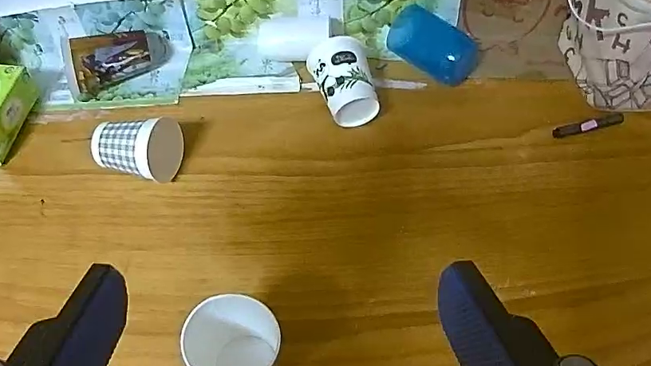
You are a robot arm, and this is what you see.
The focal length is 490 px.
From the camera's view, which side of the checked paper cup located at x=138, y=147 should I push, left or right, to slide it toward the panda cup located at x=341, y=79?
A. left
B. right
A
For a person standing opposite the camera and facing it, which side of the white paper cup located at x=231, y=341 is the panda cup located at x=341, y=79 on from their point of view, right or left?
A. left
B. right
A
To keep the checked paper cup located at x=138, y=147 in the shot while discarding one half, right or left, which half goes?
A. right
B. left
A
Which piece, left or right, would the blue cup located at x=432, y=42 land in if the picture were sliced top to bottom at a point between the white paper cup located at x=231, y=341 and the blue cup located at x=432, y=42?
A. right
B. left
A
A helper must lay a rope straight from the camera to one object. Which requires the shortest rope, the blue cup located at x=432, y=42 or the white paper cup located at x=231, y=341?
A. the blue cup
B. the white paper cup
B
